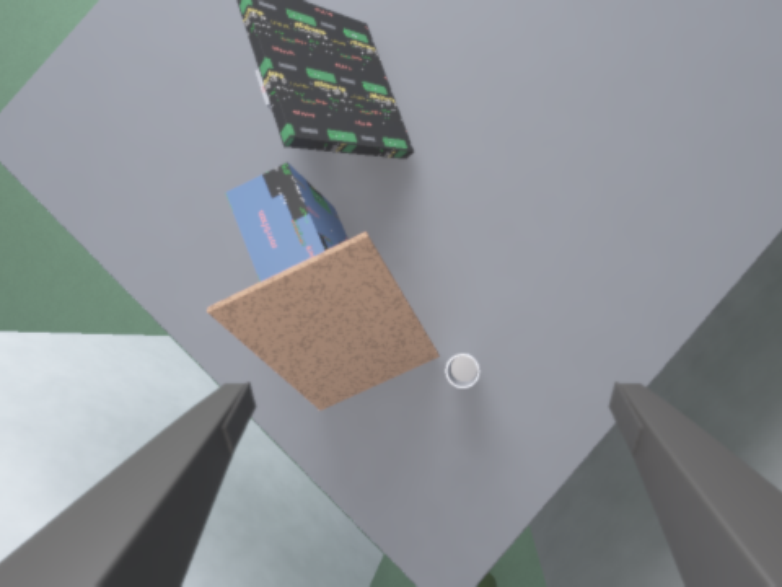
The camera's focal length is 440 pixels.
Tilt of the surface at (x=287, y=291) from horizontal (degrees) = 54
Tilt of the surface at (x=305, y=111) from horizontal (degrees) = 49
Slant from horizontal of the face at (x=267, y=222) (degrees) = 0
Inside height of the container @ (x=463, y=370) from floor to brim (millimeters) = 45
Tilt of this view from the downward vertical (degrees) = 13
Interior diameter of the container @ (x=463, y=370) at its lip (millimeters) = 29
